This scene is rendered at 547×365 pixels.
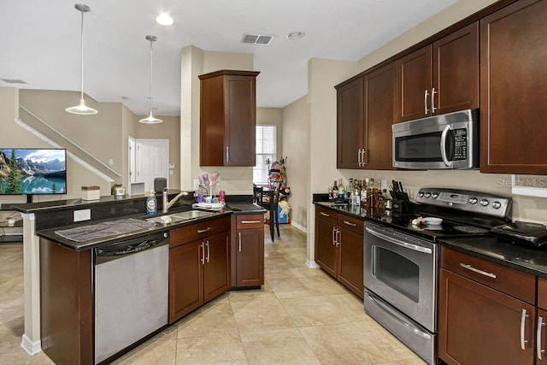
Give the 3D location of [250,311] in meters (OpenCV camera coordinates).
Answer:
(-0.22, 1.23, 3.09)

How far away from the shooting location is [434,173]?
3127 millimetres

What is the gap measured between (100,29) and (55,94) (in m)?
4.16

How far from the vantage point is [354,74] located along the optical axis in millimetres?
4512

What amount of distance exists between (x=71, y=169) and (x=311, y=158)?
15.8 ft

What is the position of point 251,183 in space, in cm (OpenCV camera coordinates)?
(-29, 1, 426)

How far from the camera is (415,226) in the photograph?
8.29 ft

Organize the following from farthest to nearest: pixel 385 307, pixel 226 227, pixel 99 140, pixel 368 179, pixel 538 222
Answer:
pixel 99 140 → pixel 368 179 → pixel 226 227 → pixel 385 307 → pixel 538 222

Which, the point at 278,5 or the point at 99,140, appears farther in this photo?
the point at 99,140

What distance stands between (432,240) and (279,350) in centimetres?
137

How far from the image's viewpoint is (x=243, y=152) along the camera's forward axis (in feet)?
12.6

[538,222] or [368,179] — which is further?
[368,179]

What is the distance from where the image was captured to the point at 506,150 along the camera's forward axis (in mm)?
2041

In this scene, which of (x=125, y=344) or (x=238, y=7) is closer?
(x=125, y=344)

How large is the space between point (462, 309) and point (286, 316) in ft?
4.95

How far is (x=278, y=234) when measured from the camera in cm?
623

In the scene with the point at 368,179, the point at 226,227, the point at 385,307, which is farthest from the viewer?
the point at 368,179

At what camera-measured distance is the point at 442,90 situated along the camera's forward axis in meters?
2.57

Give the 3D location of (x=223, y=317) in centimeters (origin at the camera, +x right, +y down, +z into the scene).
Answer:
(-46, 123, 296)

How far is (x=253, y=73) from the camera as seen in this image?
3785mm

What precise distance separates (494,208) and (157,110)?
7.81m

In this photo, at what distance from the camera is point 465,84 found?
2361 millimetres

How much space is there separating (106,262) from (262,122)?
5.98 m
